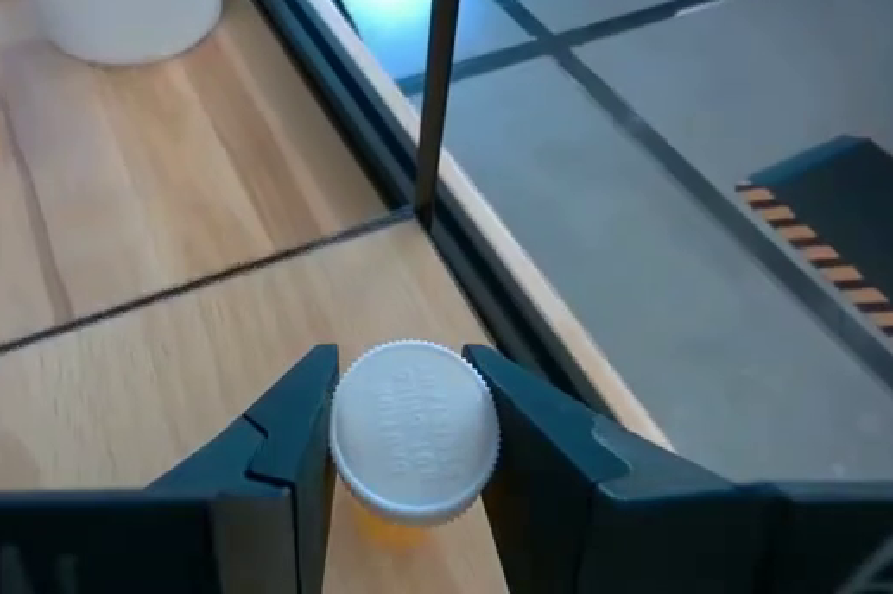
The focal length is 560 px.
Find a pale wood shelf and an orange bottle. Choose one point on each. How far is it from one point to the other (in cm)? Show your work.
Pale wood shelf: at (71, 423), depth: about 15.0 cm
Orange bottle: at (406, 437), depth: about 8.3 cm
Difference across the image: about 8.6 cm
Depth difference = 15.0 - 8.3 = 6.7 cm
Straight-line distance = sqrt(difference across the image^2 + depth difference^2) = sqrt(8.6^2 + 6.7^2) = 10.9 cm
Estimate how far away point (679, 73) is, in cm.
147.5
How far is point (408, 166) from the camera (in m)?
0.235
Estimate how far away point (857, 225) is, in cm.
125.6
